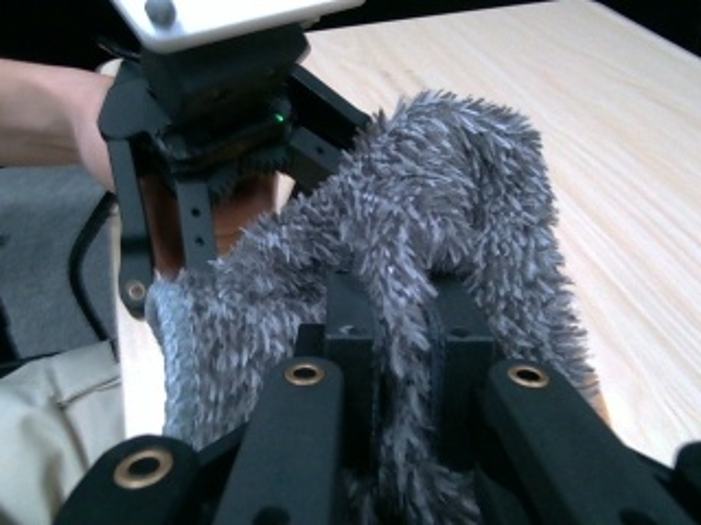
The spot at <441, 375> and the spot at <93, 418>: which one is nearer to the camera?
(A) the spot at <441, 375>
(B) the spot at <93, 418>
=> A
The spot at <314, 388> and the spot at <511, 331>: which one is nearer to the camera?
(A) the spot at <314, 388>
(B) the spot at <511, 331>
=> A
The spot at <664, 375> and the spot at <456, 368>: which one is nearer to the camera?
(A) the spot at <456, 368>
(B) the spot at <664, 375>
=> A
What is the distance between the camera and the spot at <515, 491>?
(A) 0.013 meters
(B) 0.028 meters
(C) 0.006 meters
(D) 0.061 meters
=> D
